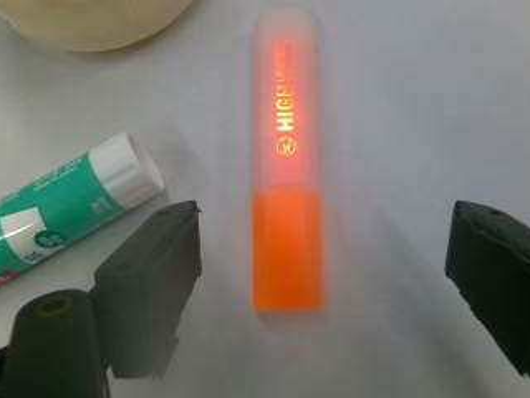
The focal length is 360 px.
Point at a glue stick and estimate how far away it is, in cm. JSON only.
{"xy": [14, 232], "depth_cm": 11.7}
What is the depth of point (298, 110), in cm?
13.3
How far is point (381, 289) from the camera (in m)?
0.127
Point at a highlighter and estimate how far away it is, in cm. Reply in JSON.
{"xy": [287, 242], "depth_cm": 11.9}
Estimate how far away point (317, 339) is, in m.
0.124
